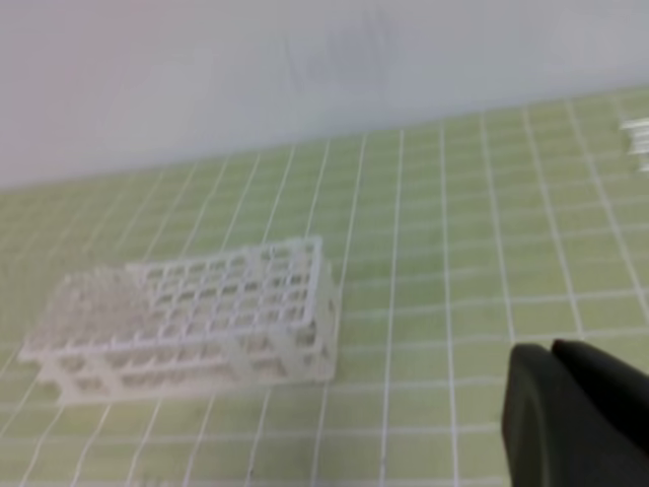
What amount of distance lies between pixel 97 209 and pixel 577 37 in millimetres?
611

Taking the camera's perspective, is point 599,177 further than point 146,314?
Yes

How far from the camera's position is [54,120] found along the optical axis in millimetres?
859

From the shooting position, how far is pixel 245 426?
46.5cm

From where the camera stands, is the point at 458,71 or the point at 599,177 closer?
the point at 599,177

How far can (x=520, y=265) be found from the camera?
0.521 meters

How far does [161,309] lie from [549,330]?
0.990ft

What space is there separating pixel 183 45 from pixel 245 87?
0.294 ft

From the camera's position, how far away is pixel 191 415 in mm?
488

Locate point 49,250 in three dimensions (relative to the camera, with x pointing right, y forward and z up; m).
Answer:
(-0.323, 0.758, 0.013)

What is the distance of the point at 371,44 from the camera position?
28.32 inches

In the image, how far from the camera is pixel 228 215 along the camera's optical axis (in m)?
0.711

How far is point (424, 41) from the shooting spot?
708mm

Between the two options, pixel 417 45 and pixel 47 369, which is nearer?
pixel 47 369

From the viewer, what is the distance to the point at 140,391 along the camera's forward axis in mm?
514

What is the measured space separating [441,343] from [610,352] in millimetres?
117

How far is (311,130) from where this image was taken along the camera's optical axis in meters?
0.802

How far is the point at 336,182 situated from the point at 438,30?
0.203m

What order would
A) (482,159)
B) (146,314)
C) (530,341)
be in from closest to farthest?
(530,341), (146,314), (482,159)

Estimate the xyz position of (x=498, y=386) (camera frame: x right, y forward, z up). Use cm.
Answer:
(12.9, 43.3, -8.8)

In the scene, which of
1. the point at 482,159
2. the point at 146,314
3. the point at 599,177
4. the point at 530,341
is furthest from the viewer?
the point at 482,159

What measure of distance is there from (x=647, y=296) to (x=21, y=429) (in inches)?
20.16

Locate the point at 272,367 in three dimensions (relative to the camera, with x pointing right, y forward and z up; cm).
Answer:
(-3.2, 47.5, -8.3)
